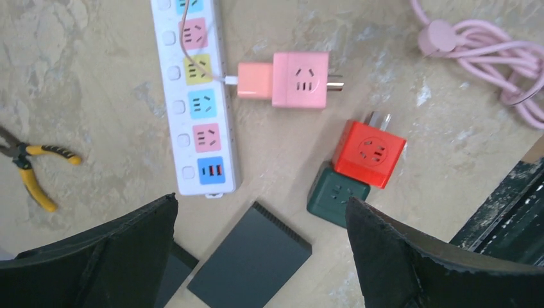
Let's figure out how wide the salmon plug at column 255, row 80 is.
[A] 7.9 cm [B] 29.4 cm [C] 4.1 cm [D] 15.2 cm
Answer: C
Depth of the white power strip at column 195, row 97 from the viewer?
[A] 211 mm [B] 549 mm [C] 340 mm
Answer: C
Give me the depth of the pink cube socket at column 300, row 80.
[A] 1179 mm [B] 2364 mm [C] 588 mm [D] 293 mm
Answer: D
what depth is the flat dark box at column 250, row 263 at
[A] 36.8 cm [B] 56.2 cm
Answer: A
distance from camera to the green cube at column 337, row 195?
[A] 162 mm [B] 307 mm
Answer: B
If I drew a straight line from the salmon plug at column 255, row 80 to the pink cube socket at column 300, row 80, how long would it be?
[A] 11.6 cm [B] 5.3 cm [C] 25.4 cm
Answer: B
